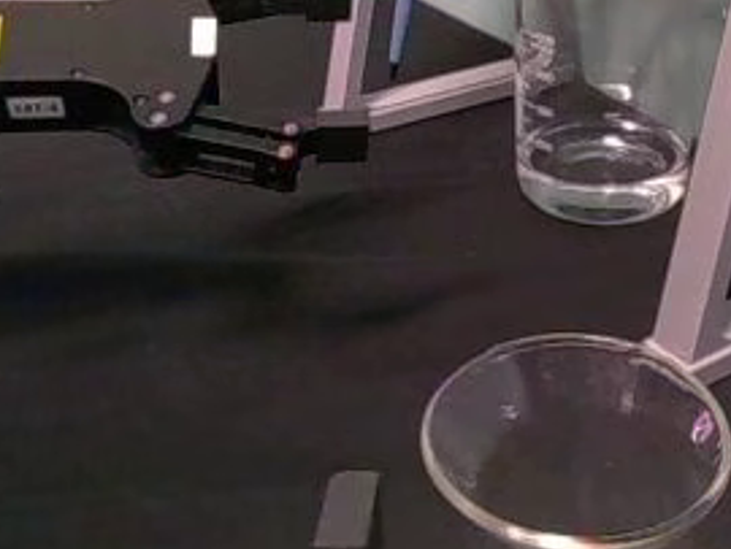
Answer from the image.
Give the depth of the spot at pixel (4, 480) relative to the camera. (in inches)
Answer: Somewhere near 15.0 in.
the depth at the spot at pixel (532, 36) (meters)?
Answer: The depth is 0.468 m.
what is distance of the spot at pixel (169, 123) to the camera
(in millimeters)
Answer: I'd estimate 350 mm.
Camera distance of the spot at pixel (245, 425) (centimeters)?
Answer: It's about 39.3 cm away.
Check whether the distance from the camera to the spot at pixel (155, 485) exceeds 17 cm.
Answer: yes
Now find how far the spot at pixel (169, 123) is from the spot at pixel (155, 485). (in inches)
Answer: The distance is about 4.7 in.
